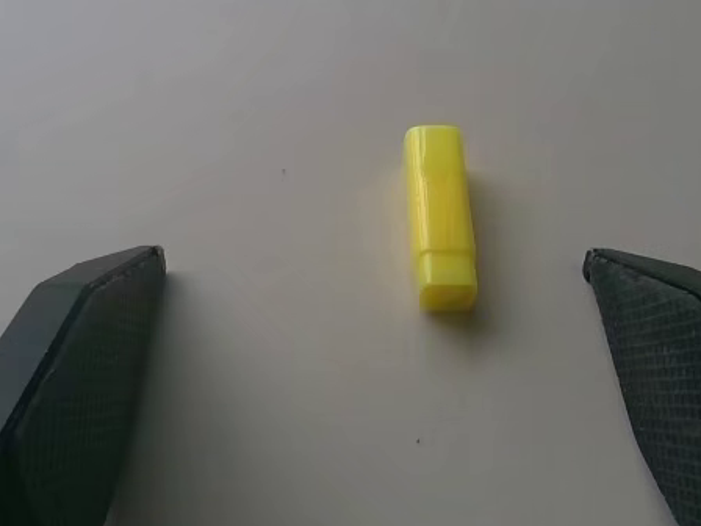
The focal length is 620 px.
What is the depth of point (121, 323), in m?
0.08
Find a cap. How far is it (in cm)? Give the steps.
Pixel: (440, 216)
Endpoints: (434, 124), (447, 313)
Span in pixels = √((447 − 434)² + (313 − 124)²) = 189 px
True span ≈ 3.1 cm
Depth = focal length × true span ÷ span in pixels = 620 × 3.1 ÷ 189 = 10.2 cm
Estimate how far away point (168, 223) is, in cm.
10.9
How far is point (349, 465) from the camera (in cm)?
8.8
